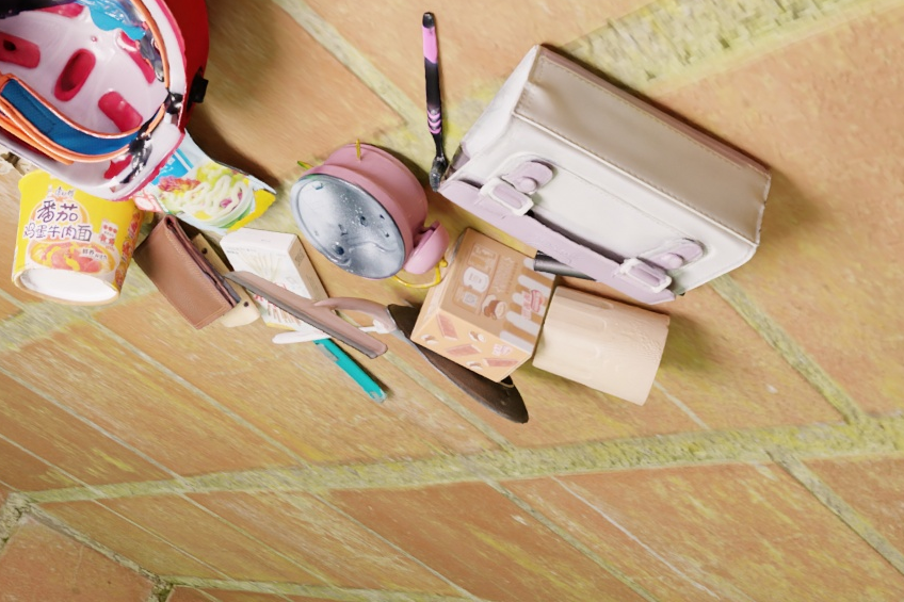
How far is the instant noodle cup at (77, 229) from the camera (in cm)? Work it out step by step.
Edges: (18, 183), (141, 224)
Physical size parallel to the image plane: about 13.6 cm
Size in the image = sqrt((141 - 18)^2 + (224 - 183)^2) = 130 px
Focal length: about 980 px
Distance from the camera = focal length * physical size / size in the image = 980 * 13.6 / 130 = 102.5 cm
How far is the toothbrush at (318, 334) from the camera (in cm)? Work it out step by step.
Edges: (271, 340), (381, 326)
Physical size parallel to the image plane: about 12.7 cm
Size in the image = sqrt((381 - 271)^2 + (340 - 326)^2) = 111 px
Distance from the camera = focal length * physical size / size in the image = 980 * 12.7 / 111 = 112.1 cm
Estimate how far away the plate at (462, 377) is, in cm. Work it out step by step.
Edges: (386, 307), (528, 416)
Physical size parallel to the image plane: about 17.8 cm
Size in the image = sqrt((528 - 386)^2 + (416 - 307)^2) = 179 px
Distance from the camera = focal length * physical size / size in the image = 980 * 17.8 / 179 = 97.5 cm
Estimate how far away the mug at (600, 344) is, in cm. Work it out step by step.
Edges: (542, 326), (660, 362)
Physical size parallel to the image plane: about 11.5 cm
Size in the image = sqrt((660 - 542)^2 + (362 - 326)^2) = 123 px
Distance from the camera = focal length * physical size / size in the image = 980 * 11.5 / 123 = 91.6 cm
